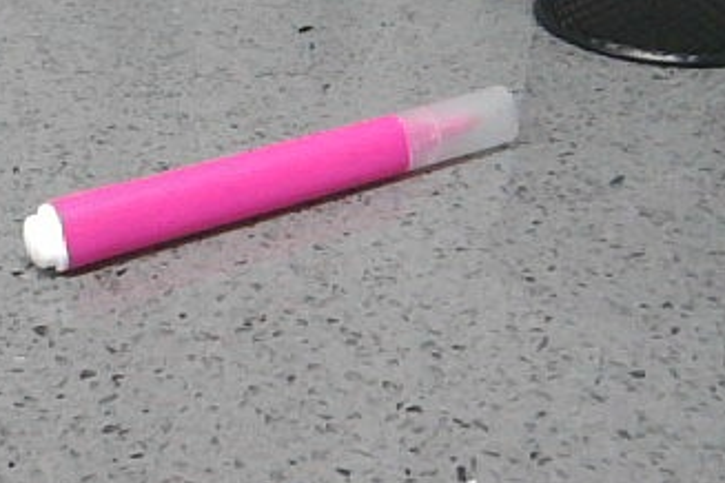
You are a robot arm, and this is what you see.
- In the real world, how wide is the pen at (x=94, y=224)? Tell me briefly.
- About 0.6 inches.
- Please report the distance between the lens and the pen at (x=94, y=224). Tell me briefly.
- That's 9.3 inches.
